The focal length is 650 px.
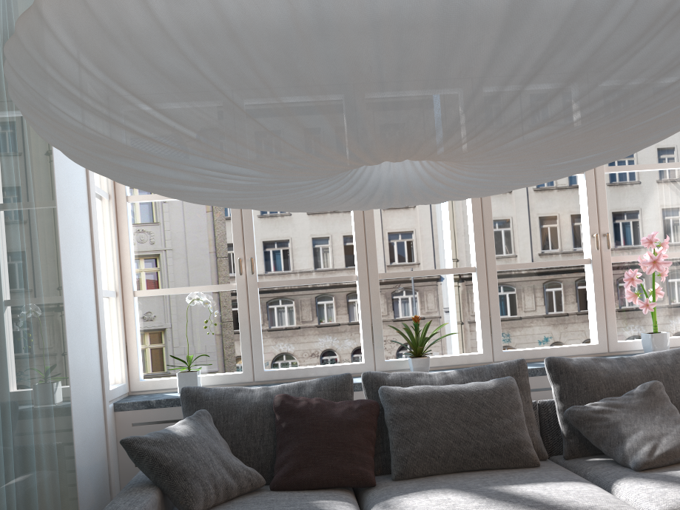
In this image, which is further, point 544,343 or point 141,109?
point 544,343

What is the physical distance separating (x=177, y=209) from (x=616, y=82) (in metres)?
61.7

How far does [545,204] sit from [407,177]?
53.0m

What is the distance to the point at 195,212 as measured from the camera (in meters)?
60.5

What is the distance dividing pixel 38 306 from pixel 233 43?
1899 millimetres

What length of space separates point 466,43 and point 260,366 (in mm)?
3002

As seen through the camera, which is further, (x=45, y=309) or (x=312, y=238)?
(x=312, y=238)

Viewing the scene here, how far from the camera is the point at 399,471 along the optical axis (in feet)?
9.05

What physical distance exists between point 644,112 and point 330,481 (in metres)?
2.06

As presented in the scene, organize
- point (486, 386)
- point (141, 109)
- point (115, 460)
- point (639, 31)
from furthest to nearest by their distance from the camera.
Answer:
point (115, 460), point (486, 386), point (141, 109), point (639, 31)

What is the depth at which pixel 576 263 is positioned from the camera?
3.85 m

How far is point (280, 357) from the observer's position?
59.2 meters

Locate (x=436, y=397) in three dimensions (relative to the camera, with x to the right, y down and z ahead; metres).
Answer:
(0.44, 0.65, 2.94)

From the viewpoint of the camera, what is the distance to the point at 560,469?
2.78 m

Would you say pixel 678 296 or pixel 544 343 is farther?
pixel 544 343

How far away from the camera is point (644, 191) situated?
161 ft

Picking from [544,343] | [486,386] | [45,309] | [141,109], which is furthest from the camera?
[544,343]

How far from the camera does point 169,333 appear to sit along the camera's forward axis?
59.6m

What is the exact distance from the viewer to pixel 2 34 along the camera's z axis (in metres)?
2.33

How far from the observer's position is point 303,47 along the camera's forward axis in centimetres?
83

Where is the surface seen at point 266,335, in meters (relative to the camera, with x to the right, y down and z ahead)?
(-6.73, 7.41, 59.67)

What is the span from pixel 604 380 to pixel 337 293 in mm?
55880

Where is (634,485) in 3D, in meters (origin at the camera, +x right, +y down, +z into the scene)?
(1.14, 0.89, 2.48)
